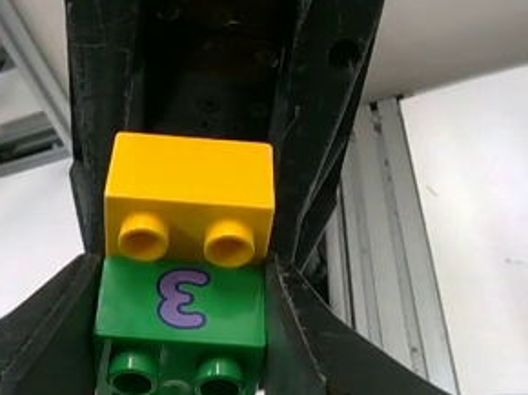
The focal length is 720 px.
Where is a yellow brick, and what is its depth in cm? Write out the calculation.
Position in the image: (182, 197)
Edge pixels: (105, 195), (274, 206)
Size in pixels = √((274 - 105)² + (206 - 195)²) = 169 px
Actual size ≈ 3.1 cm
Depth = focal length × actual size / size in pixels = 720 × 3.1 / 169 = 13.2 cm
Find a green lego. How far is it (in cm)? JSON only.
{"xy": [179, 324], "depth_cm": 13.0}
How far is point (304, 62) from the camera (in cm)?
17.2
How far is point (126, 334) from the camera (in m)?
0.128
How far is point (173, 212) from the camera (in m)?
0.131
